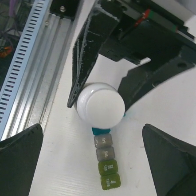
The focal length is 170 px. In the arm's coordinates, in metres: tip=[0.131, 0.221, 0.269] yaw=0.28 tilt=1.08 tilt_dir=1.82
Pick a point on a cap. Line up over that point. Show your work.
Cap: at (100, 105)
Where the gripper would land: (91, 129)
Error right in the picture ≈ 0.007 m
Error up in the picture ≈ 0.022 m
Picture right, in the arm's axes = (cos(yaw), sin(yaw)) = (cos(0.28), sin(0.28)) = (0.961, 0.276)
Picture up, in the arm's axes = (-sin(yaw), cos(yaw)) = (-0.276, 0.961)
Move = error right × picture right + error up × picture up = 0.007 × (0.961, 0.276) + 0.022 × (-0.276, 0.961) = (0.001, 0.023) m
New position = tip + move = (0.131, 0.221) + (0.001, 0.023) = (0.132, 0.244) m
Length of the move = √(0.001² + 0.023²) = 0.023 m
Lined up before moving (within 0.02 m)? 0.023 ≥ 0.02, so no
